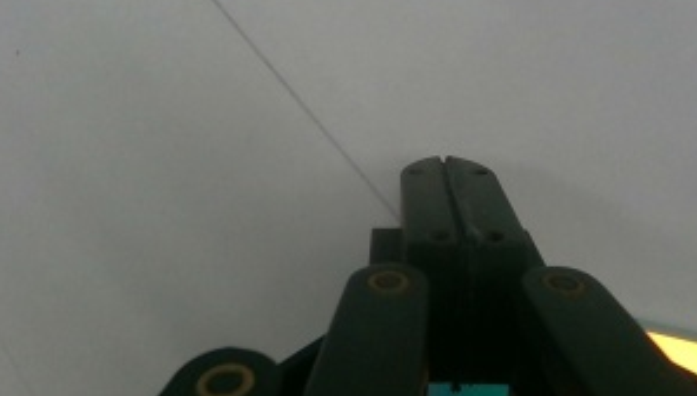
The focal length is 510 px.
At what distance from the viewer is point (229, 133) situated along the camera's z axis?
0.417 ft

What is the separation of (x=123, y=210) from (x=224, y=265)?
30mm

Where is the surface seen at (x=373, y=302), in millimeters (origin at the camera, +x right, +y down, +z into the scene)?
(3, 14, 67)

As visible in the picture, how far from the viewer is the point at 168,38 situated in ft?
0.440

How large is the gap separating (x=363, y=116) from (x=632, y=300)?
72mm

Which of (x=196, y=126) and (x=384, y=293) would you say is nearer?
(x=384, y=293)

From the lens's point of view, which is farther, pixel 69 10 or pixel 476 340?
pixel 69 10

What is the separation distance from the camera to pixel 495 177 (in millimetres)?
97

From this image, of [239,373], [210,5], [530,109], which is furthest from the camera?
[210,5]

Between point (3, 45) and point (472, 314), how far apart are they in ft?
0.466

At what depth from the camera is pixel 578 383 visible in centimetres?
5.4

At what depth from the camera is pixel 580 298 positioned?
0.066 meters

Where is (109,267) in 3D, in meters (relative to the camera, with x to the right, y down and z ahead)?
(-0.057, 0.016, 0.128)

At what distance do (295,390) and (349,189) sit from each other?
0.199 feet

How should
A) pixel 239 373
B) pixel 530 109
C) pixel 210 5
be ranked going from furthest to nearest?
pixel 210 5 > pixel 530 109 > pixel 239 373

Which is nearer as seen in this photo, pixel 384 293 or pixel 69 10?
pixel 384 293

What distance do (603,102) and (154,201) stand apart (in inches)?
4.26

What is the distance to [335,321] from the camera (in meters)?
0.064

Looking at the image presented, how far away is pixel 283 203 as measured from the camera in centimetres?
12.2

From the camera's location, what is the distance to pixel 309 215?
12.0cm

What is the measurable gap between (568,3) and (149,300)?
0.396ft

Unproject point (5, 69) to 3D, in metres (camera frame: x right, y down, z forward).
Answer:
(-0.090, -0.034, 0.142)

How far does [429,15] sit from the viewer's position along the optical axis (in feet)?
0.398
